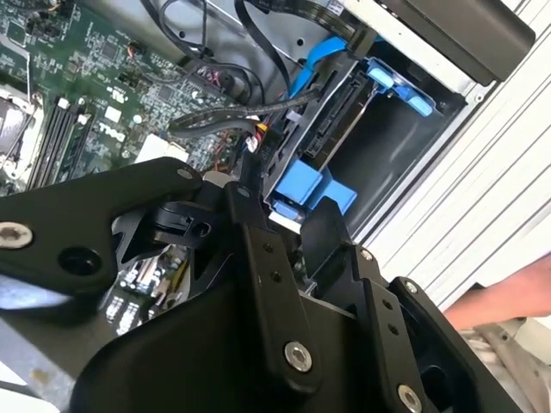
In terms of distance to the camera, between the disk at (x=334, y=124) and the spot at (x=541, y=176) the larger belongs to the spot at (x=541, y=176).
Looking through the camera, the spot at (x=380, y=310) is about 9.2 centimeters away.
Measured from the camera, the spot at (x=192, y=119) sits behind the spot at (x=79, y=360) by 14.2 centimeters.
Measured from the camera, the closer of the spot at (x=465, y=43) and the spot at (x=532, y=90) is the spot at (x=465, y=43).
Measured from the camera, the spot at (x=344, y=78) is 20.2 centimeters away.
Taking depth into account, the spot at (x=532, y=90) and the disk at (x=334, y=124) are 27.7 centimeters apart.
